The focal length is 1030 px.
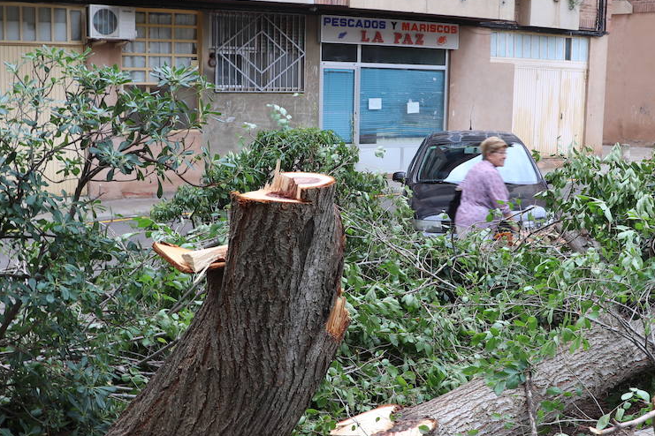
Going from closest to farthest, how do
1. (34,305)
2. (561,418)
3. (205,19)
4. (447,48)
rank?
(34,305) < (561,418) < (205,19) < (447,48)

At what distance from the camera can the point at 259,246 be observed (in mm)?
4104

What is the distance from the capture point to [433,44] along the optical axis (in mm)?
23542

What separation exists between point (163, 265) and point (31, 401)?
1587 mm

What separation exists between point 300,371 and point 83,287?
4.55 ft

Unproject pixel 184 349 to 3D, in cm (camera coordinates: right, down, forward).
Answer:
(-62, 57, 445)

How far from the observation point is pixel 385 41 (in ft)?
74.2

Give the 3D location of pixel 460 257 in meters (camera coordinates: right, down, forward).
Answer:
(0.95, 0.28, 7.30)

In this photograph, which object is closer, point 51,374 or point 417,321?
point 51,374

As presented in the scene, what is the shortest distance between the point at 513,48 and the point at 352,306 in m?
19.6

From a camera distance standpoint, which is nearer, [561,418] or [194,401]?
[194,401]

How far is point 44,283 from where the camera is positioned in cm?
495

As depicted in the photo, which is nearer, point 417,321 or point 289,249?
point 289,249

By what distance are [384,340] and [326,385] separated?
0.81m

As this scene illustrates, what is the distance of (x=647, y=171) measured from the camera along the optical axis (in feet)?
26.2

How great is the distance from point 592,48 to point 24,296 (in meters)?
23.8

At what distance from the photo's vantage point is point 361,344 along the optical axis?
6643 millimetres

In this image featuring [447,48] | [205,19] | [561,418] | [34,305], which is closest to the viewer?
[34,305]

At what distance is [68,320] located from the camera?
5130 millimetres

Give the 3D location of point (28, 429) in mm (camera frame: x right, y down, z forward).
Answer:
(-1552, 1100, 5308)

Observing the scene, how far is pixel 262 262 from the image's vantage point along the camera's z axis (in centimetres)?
412

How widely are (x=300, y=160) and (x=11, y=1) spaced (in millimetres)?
9947

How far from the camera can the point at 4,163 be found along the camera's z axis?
5.00 meters
